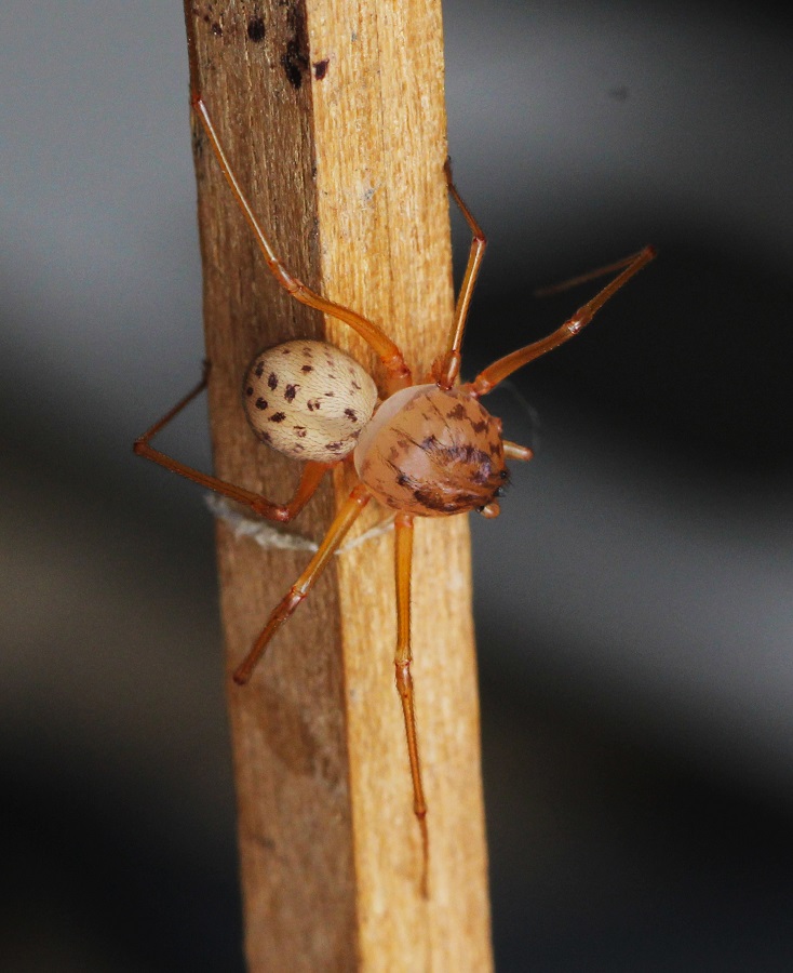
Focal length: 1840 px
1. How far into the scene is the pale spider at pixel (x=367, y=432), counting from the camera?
Roughly 4.6 centimetres
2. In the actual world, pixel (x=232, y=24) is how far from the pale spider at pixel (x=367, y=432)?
Roughly 1.1 centimetres
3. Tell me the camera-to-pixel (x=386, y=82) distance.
Roughly 4.0 centimetres
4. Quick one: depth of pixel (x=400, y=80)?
Roughly 4.0 centimetres
